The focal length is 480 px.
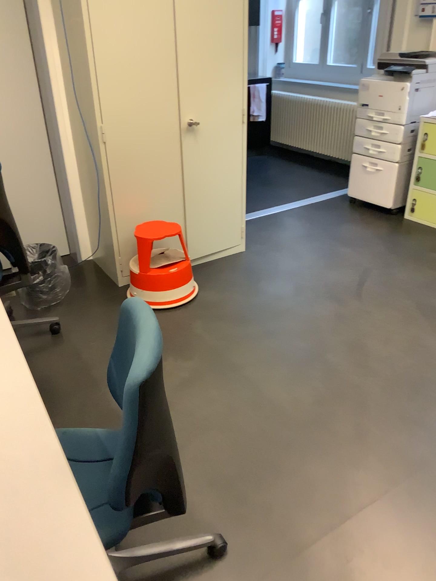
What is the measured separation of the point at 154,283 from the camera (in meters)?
2.81

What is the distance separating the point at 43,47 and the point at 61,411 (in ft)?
6.79

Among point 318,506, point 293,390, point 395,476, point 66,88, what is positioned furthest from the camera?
point 66,88

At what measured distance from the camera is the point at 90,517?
1.11 metres

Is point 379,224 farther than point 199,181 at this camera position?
Yes

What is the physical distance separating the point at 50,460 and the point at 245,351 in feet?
5.25

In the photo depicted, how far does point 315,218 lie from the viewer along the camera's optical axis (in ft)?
13.6

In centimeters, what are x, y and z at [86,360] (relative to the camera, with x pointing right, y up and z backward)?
(-65, -38, -240)

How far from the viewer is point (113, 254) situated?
3.08m

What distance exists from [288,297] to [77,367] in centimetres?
130

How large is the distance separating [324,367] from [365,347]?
289 millimetres

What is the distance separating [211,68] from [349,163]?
6.22ft

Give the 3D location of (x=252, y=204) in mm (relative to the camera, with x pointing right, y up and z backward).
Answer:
(324, 740, -4457)

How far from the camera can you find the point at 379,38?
157 inches

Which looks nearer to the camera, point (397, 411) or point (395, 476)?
point (395, 476)

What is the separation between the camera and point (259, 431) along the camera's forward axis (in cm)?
197

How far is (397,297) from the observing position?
291 centimetres

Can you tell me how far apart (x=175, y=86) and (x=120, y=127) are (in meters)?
0.41

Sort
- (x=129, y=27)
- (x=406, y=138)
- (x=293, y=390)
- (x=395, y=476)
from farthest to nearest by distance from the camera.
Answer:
(x=406, y=138) → (x=129, y=27) → (x=293, y=390) → (x=395, y=476)

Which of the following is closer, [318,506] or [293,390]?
[318,506]

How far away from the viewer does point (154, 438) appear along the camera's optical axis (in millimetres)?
1138

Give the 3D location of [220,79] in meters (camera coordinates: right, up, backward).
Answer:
(0.02, 1.24, -2.92)

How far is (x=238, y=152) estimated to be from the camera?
127 inches
